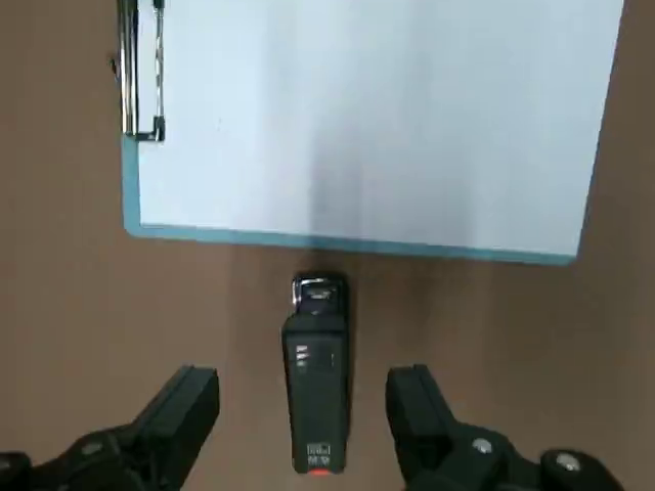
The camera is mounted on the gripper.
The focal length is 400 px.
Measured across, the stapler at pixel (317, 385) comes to 0.03 m.
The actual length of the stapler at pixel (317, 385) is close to 0.12 m.
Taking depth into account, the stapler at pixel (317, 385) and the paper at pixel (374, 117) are 0.17 m apart.
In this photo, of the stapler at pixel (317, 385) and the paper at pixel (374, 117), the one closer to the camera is the stapler.
